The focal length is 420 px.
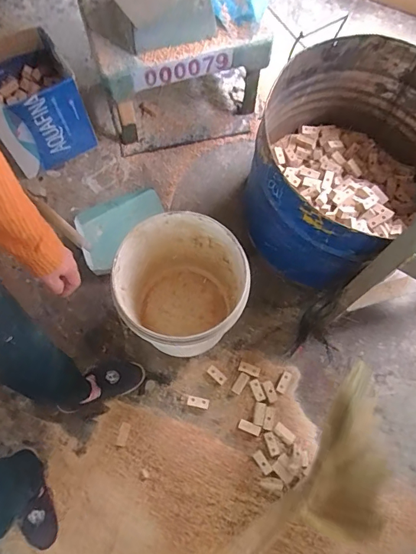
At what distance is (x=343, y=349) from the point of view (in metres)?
1.263

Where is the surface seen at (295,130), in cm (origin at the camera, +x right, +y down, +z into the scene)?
(29.6, -49.8, 143.1)

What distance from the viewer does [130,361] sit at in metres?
1.246

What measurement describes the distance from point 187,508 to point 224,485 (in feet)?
0.379

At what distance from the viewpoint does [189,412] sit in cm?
120.3

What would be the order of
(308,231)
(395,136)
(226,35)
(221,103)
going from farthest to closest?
1. (221,103)
2. (395,136)
3. (226,35)
4. (308,231)

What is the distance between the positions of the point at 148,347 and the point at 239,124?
2.753 feet

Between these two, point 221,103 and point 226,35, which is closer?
point 226,35

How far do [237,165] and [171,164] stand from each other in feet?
0.752

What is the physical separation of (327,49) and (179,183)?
1.929ft

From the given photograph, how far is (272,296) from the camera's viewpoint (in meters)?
1.296

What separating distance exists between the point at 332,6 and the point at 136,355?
155.1cm

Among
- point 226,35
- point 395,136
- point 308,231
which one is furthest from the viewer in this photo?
point 395,136

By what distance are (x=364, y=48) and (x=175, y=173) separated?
65.8cm

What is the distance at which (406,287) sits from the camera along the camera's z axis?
3.796 ft

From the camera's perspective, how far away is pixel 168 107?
152.3 centimetres

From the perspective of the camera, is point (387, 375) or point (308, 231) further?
point (387, 375)

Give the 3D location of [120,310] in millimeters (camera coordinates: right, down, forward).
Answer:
(-192, 73, 927)

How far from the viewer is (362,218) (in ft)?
4.005

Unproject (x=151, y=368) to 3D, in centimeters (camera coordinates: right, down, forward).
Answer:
(-16.6, 26.8, 123.9)

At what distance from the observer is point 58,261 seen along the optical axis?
621mm

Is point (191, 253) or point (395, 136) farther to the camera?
point (395, 136)

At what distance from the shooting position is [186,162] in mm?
1455
